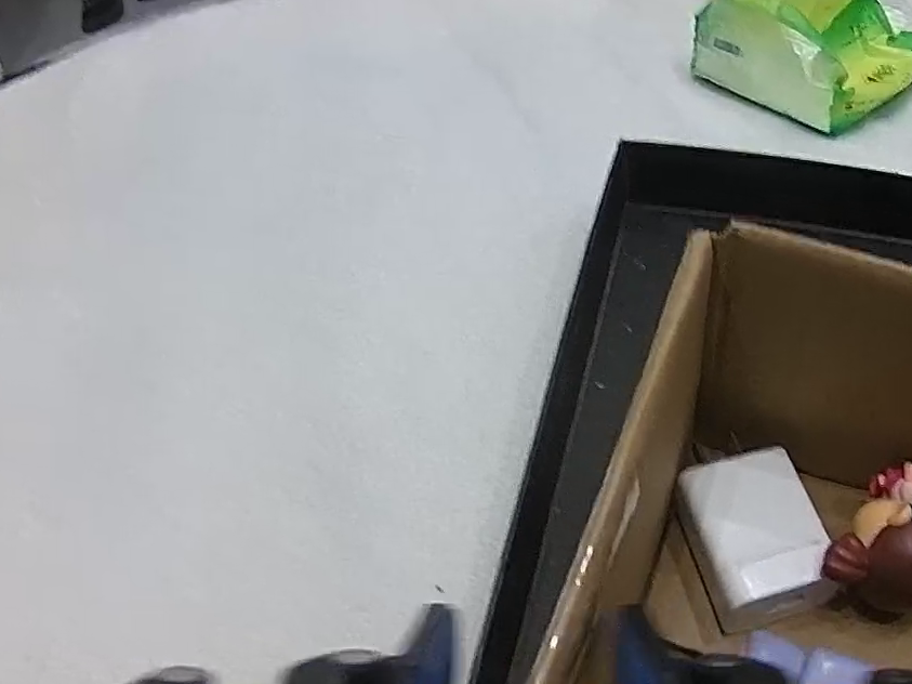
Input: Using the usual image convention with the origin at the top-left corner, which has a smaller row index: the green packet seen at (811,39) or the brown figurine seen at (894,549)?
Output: The green packet.
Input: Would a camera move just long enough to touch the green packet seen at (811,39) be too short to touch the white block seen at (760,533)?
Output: No.
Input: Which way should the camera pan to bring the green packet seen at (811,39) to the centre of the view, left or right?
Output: Right.
